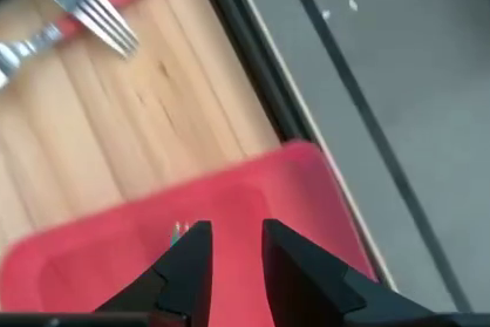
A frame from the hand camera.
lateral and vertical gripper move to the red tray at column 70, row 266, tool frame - left 9.1 cm, then down 7.9 cm
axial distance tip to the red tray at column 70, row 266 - 9.6 cm
